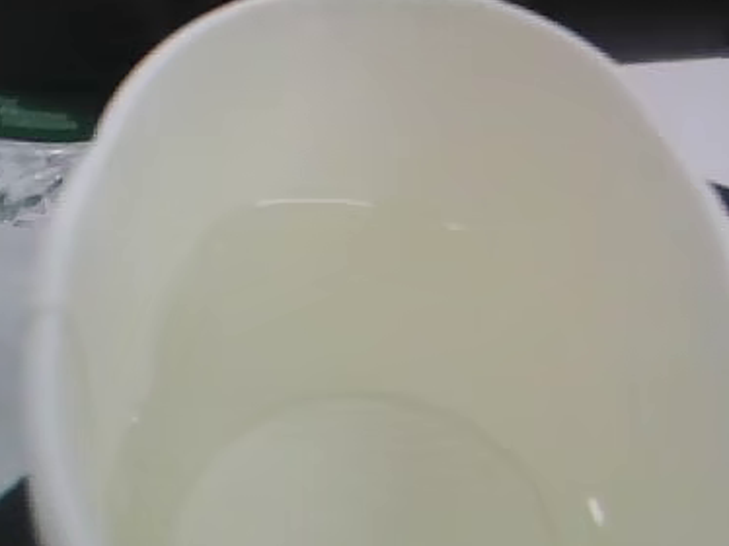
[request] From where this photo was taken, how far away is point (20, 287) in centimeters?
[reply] 29.2cm
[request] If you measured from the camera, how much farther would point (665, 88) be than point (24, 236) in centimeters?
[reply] 14.5cm
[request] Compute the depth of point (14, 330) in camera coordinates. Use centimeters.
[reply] 28.0cm
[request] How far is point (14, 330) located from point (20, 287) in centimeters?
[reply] 1.8cm
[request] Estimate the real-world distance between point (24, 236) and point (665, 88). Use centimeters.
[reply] 30.1cm
